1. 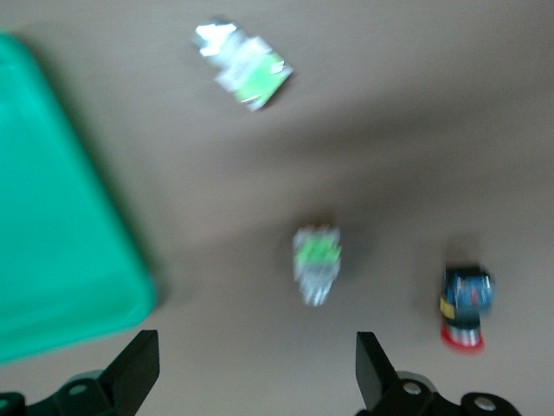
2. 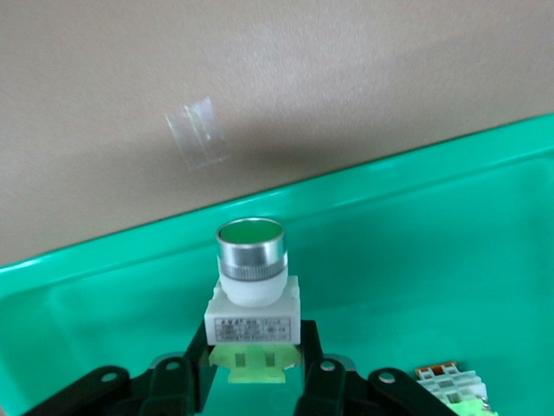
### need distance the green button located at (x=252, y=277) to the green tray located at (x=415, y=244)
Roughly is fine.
approximately 10 centimeters

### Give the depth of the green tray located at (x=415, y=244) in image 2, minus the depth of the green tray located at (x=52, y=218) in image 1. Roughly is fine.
-13 centimeters

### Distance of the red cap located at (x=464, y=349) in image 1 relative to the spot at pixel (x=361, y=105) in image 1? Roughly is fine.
approximately 26 centimeters

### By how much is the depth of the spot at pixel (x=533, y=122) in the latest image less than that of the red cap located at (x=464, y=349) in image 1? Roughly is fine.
19 centimeters

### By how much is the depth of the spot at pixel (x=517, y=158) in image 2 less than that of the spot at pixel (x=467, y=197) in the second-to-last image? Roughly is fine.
15 centimeters

